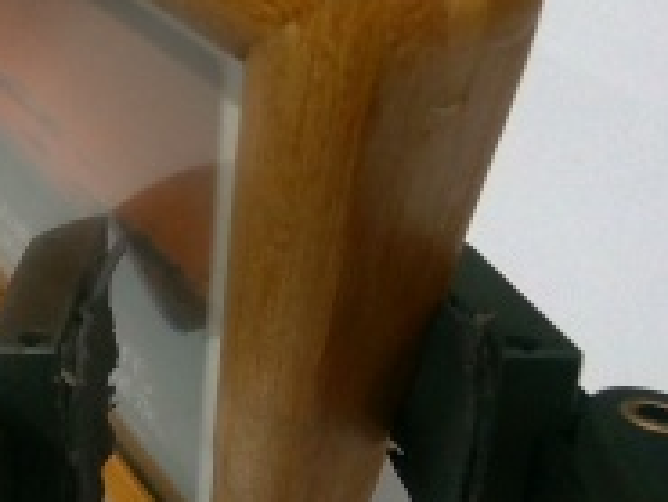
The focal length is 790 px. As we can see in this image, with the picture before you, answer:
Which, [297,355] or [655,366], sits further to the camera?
[655,366]

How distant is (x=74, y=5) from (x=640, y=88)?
8.48 inches

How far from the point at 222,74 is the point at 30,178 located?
0.230ft

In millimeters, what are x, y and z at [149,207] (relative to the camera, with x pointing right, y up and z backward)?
(-20, 5, -85)

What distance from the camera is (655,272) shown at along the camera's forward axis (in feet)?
0.691

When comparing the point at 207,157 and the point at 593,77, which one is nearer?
the point at 207,157

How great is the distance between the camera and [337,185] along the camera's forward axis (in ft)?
0.201

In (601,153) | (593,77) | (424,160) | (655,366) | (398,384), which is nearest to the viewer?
(424,160)

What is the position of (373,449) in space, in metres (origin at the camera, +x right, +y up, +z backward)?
(0.004, -0.023, -0.093)

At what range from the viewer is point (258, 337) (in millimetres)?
71

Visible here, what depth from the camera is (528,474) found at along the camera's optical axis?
3.15 inches

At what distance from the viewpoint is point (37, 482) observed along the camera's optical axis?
0.068 meters

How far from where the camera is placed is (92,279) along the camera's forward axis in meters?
0.082

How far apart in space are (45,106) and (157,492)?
0.063 meters

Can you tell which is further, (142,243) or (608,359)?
(608,359)

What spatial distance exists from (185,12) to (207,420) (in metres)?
0.047

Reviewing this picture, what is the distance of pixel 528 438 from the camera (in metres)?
0.079

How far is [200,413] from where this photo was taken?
0.091m

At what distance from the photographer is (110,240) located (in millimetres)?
93

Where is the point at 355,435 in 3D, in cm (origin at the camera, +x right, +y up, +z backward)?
(0.2, -2.0, -8.7)

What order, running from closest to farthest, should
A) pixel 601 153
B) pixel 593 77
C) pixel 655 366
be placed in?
pixel 655 366, pixel 601 153, pixel 593 77

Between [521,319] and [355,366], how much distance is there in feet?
0.054

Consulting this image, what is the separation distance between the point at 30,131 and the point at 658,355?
148mm
